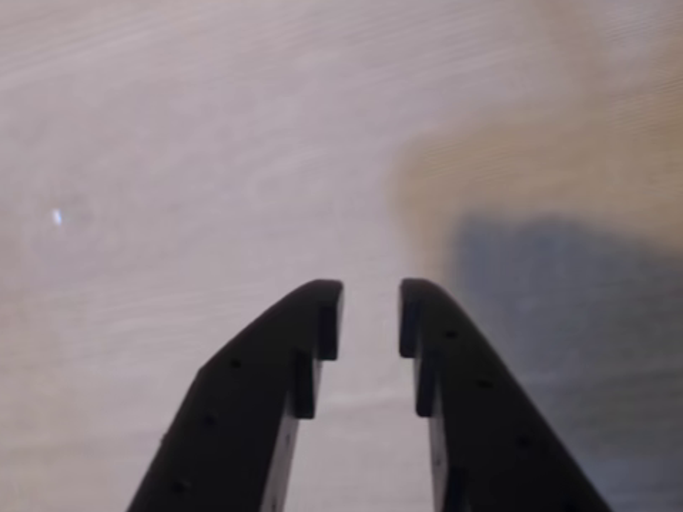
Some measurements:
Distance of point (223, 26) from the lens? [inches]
7.2 inches from the camera.
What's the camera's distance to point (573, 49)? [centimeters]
Depth: 15.9 centimeters.
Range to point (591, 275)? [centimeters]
16.4 centimeters.
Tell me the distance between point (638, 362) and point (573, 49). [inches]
The distance is about 4.0 inches.
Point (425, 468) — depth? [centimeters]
I'd say 18.0 centimeters.
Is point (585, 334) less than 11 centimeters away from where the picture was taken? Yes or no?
No.
